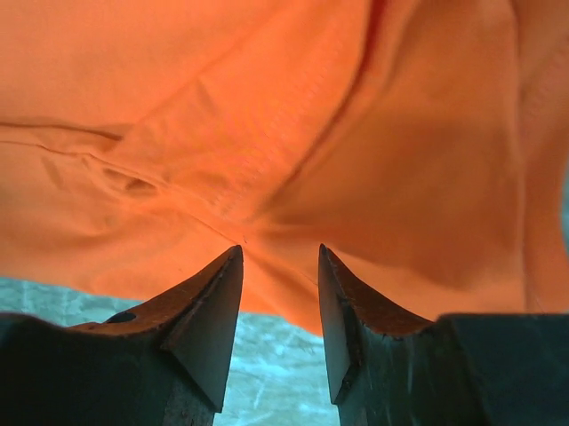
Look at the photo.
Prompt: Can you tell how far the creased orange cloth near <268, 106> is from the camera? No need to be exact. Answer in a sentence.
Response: The creased orange cloth near <268, 106> is at a depth of 0.15 meters.

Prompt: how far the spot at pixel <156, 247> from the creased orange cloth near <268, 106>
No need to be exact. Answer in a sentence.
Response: The distance separating the spot at pixel <156, 247> and the creased orange cloth near <268, 106> is roughly 0.11 meters.

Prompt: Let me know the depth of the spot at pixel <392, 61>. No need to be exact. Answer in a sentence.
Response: The range from the camera to the spot at pixel <392, 61> is 0.12 meters.

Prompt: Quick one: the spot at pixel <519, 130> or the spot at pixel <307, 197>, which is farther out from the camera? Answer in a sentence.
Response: Out of the spot at pixel <307, 197> and the spot at pixel <519, 130>, the one further from the camera is the spot at pixel <307, 197>.

